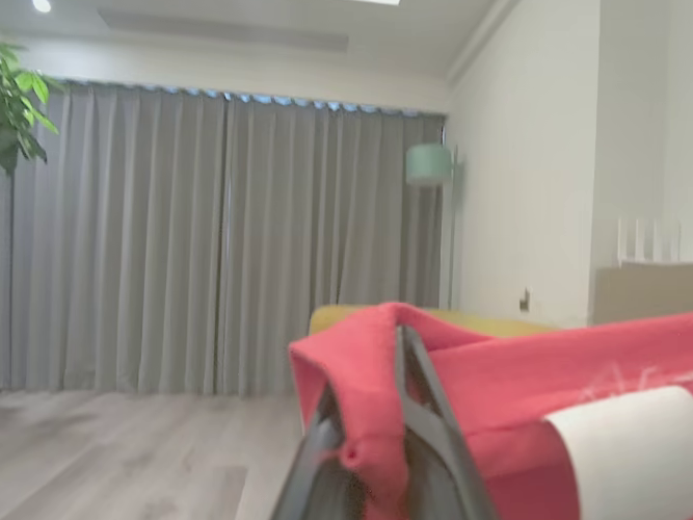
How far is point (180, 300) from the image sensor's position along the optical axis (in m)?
3.461

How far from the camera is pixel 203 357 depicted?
11.326 feet

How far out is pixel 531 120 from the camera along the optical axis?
2.302 metres

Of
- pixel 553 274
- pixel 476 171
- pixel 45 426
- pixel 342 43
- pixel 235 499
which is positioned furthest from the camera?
pixel 342 43

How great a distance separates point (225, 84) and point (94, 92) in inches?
33.48

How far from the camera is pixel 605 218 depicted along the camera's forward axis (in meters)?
1.733

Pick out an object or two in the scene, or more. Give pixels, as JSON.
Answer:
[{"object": "white band", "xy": [633, 487]}]

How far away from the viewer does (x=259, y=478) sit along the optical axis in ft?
6.465

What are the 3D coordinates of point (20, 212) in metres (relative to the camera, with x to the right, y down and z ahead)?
(-2.098, -0.301, 3.400)

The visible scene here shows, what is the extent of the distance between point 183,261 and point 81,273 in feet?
2.136

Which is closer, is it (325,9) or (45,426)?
(45,426)

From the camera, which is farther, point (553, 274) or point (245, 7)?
point (245, 7)

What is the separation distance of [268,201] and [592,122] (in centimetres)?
224.7

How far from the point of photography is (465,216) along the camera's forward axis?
10.283ft

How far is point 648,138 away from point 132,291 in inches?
120.56

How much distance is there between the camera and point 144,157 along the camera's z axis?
3482 millimetres

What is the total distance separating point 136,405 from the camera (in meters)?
3.071

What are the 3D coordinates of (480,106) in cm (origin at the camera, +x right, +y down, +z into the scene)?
(78.3, -89.1, 298.9)
